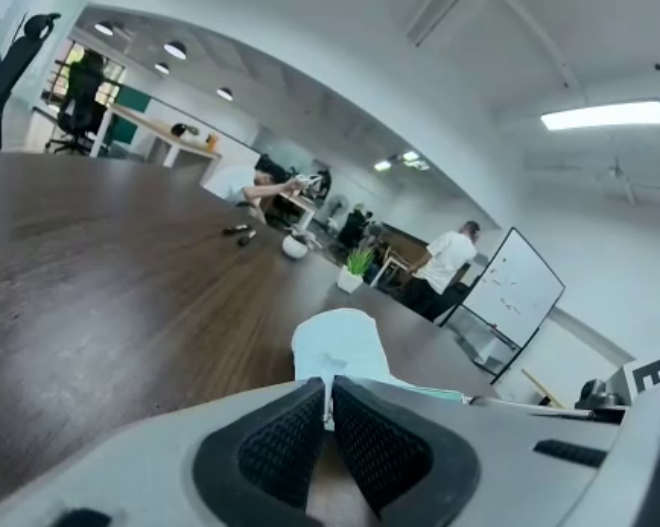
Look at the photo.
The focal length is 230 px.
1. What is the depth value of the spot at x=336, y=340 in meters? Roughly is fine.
0.2 m
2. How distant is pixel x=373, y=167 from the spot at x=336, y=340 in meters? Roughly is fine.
5.2 m
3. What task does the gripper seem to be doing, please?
Handling a white cloth-like item
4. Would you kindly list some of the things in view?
Table, potted plant, whiteboard, two people, office chair, ceiling lights, gripper
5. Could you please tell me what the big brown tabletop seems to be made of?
It seems to be made of dark wood or a wood-look laminate.
